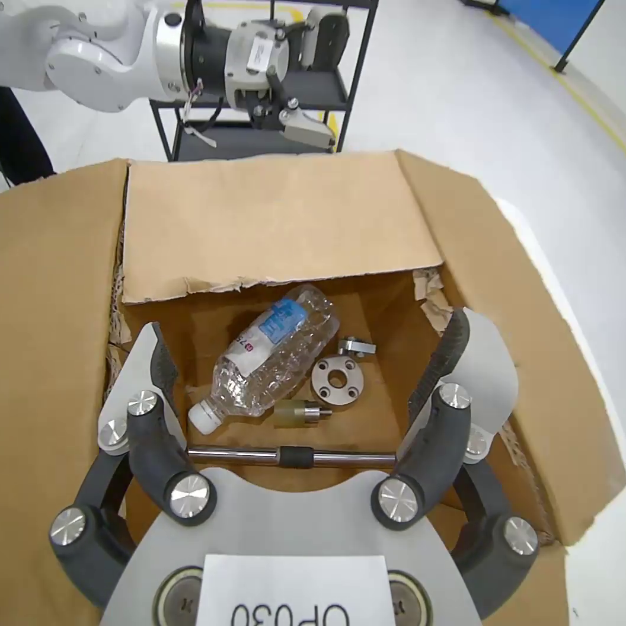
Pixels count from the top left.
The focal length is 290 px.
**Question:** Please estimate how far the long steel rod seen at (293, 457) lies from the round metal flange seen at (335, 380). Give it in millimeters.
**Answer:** 88

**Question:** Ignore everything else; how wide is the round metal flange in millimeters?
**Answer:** 59

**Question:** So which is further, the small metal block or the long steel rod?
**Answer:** small metal block

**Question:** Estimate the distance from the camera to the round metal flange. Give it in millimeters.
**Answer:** 318

